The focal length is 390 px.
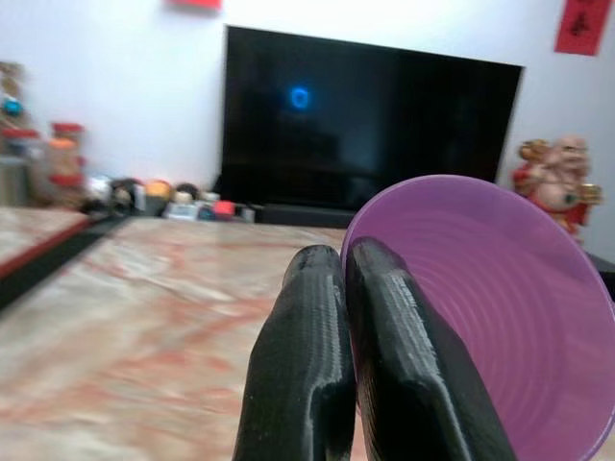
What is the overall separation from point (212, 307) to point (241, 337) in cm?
7.8

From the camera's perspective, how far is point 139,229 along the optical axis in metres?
0.819

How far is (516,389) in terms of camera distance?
110mm

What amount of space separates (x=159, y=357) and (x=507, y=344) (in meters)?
0.351

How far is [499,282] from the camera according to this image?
12.5 centimetres

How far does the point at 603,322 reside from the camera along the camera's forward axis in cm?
10.2

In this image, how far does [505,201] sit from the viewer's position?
0.379 feet

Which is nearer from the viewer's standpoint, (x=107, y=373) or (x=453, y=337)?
(x=453, y=337)

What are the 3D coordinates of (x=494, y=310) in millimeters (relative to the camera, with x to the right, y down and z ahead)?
(61, 26, 125)

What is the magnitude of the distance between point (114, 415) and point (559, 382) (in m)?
0.323

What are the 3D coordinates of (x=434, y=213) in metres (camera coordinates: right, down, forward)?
(0.041, -0.005, 0.123)

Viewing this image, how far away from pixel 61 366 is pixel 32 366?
25mm

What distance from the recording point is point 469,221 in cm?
12.3

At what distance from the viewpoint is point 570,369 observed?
103 millimetres

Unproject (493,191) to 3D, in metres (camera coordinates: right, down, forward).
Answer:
(0.056, -0.012, 0.115)

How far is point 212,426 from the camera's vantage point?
1.008 feet

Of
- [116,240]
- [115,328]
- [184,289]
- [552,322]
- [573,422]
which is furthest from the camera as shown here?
[116,240]

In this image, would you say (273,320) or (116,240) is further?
(116,240)

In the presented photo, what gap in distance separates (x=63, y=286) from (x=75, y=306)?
67 millimetres

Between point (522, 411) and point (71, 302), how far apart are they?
0.517 m

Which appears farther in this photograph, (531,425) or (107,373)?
(107,373)

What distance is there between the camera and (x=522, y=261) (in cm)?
12.1

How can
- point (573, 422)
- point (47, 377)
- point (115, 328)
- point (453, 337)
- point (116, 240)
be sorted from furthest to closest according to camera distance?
point (116, 240) → point (115, 328) → point (47, 377) → point (573, 422) → point (453, 337)
